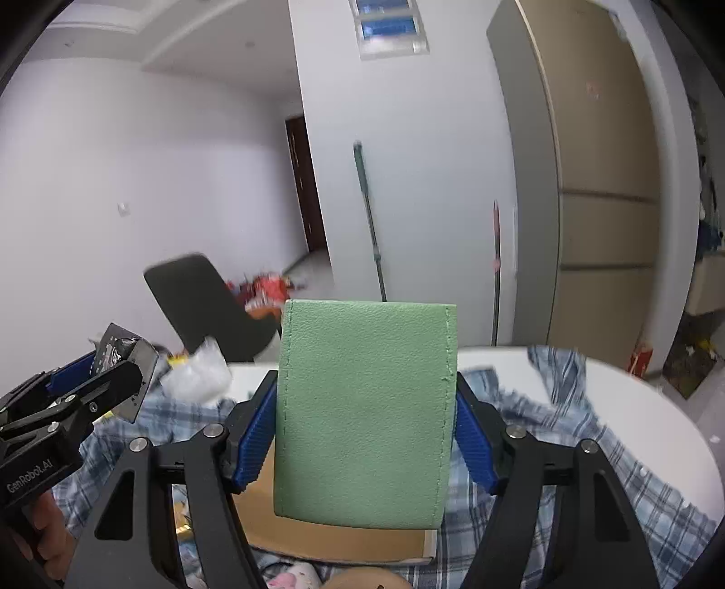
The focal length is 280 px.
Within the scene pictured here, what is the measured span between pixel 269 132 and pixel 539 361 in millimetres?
3941

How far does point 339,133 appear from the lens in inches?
44.89

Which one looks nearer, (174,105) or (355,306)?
(355,306)

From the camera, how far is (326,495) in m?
0.087

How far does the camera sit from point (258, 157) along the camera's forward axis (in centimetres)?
290.0

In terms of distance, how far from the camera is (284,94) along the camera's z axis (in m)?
2.990

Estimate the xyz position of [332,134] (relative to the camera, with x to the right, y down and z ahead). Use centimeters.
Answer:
(-13.5, -79.8, 114.7)

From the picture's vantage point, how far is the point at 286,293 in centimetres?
255.8

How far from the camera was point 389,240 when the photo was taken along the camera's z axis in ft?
4.327

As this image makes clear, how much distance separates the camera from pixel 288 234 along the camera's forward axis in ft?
12.092

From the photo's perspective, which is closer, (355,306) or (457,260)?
(355,306)

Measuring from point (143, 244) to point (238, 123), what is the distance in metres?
1.876

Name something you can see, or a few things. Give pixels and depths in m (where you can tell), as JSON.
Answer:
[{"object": "box", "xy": [335, 530], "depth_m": 0.199}, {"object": "green leather pouch", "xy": [363, 408], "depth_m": 0.097}, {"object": "white round table", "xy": [644, 385]}, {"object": "tissue pack", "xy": [120, 358]}, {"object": "blue plaid cloth", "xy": [602, 427]}]

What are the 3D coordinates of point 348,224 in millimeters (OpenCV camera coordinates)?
(-62, -382, 1324)

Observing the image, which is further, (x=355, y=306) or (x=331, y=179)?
(x=331, y=179)

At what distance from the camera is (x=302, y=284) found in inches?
124.60

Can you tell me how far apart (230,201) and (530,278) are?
2631mm

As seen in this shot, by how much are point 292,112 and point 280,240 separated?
6.760 feet
